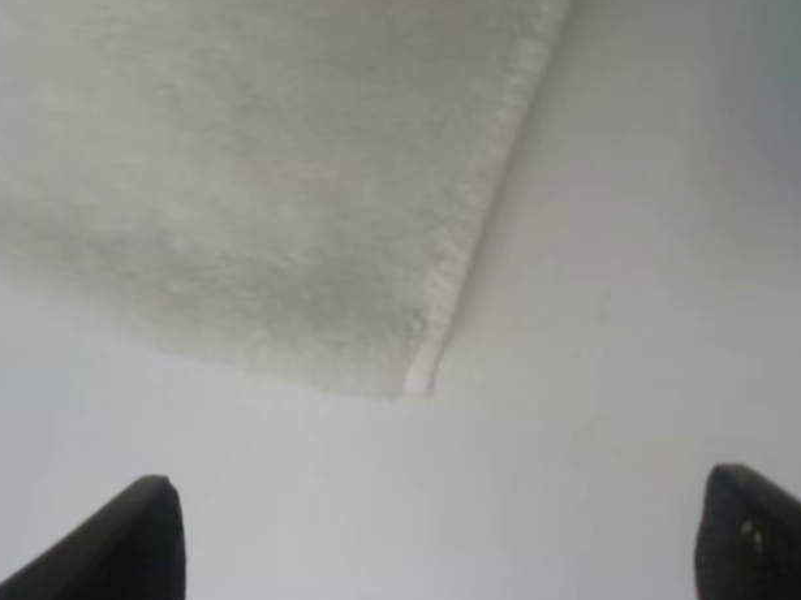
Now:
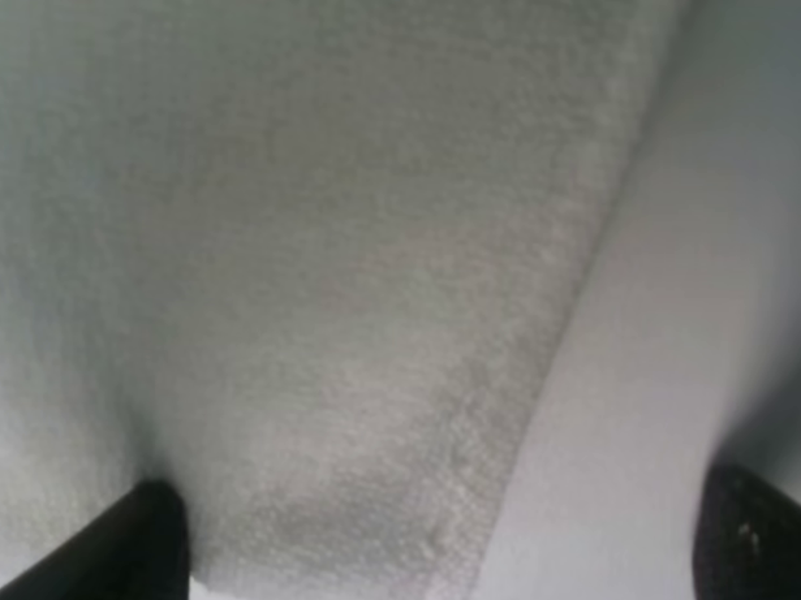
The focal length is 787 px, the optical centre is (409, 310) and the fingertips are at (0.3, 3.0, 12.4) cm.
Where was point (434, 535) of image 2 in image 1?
[420, 311]
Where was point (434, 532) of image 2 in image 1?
[419, 309]
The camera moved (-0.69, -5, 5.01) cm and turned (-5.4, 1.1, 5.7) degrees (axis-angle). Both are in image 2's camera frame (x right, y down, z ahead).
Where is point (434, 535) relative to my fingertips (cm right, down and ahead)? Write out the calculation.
Same point in image 1: (420, 311)
Lens distortion: small
Corrected for the turn = (420, 311) rotated by (5.4, -1.1, -5.7) degrees = (401, 236)
Shift in y = 236 - 535 = -299 px
Pixels from centre = 236 - 310 = -74 px
Depth = (focal length * move down - pixels from centre * move ahead) / shift = (787 * (-5) - (-74) * 5.01) / (-299) = (-3935 - (-370.74)) / (-299) = -3564.26 / (-299) = 11.9 cm
Right of the camera = (x - centre x) * depth / focal length = (434 - 409) * 11.9 / 787 = 0.4 cm
Down from the camera = (y - centre y) * depth / focal length = (535 - 310) * 11.9 / 787 = 3.4 cm
From the fingertips = (right, down, depth) - fingertips = (0.4, 3.4, 11.9) - (0.3, 3.0, 12.4) = (0.1, 0.4, -0.5) cm
Between the fingers? yes
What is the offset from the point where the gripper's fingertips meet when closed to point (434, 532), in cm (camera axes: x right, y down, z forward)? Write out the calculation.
Same point in image 1: (419, 309)
Lens distortion: small
Corrected for the turn = (419, 309) rotated by (5.4, -1.1, -5.7) degrees = (400, 234)
Shift in y = 234 - 532 = -298 px
Pixels from centre = 234 - 310 = -76 px
Depth = (focal length * move down - pixels from centre * move ahead) / shift = (787 * (-5) - (-76) * 5.01) / (-298) = (-3935 - (-380.76)) / (-298) = -3554.24 / (-298) = 11.9 cm
Right of the camera = (x - centre x) * depth / focal length = (434 - 409) * 11.9 / 787 = 0.4 cm
Down from the camera = (y - centre y) * depth / focal length = (532 - 310) * 11.9 / 787 = 3.4 cm
From the fingertips = (right, down, depth) - fingertips = (0.4, 3.4, 11.9) - (0.3, 3.0, 12.4) = (0.1, 0.4, -0.5) cm
Between the fingers? yes
